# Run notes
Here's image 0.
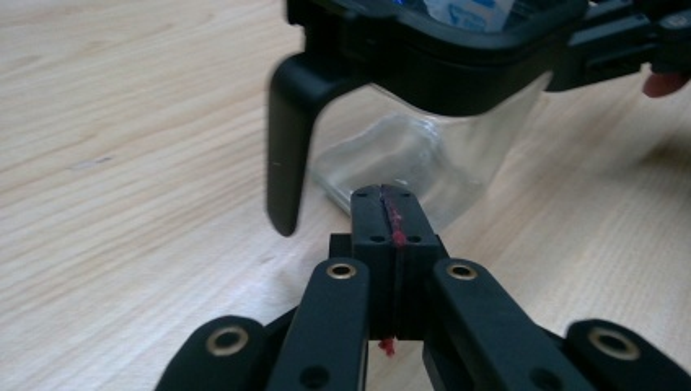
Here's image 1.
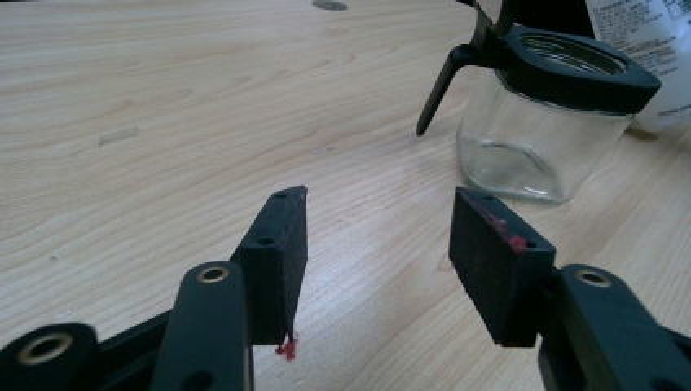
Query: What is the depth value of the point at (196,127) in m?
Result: 0.235 m
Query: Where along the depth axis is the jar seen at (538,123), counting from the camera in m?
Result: 0.186 m
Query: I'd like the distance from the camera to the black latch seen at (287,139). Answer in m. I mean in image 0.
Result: 0.104 m
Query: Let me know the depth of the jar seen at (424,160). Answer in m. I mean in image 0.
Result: 0.182 m
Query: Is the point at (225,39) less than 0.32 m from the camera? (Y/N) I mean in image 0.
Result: Y
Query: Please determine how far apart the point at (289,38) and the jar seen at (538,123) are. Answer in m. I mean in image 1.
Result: 0.279 m
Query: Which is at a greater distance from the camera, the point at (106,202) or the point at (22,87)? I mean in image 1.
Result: the point at (22,87)
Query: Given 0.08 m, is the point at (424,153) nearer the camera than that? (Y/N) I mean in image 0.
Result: N
